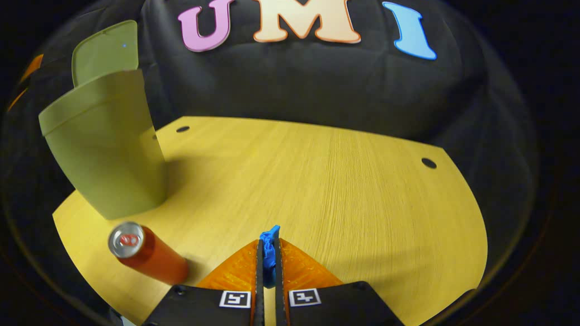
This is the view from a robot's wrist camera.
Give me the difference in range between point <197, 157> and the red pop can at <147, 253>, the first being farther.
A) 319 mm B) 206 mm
A)
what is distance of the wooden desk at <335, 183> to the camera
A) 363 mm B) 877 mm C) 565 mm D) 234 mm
A)
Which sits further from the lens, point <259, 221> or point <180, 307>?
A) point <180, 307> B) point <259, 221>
B)
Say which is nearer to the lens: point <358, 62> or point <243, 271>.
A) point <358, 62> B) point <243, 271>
B)
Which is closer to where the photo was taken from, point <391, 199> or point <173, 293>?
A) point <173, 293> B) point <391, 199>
A)
